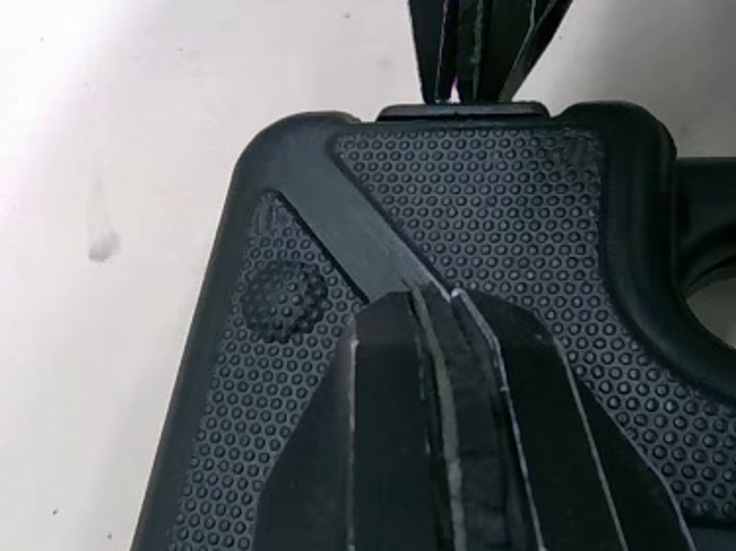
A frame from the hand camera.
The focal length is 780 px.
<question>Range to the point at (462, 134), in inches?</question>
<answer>5</answer>
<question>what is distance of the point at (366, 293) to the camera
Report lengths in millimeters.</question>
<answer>106</answer>
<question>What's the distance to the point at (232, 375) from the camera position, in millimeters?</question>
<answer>108</answer>
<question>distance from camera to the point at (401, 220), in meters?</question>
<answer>0.11</answer>
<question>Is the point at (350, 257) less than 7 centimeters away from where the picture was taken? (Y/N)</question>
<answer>N</answer>
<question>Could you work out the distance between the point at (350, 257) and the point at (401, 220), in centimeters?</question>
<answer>1</answer>
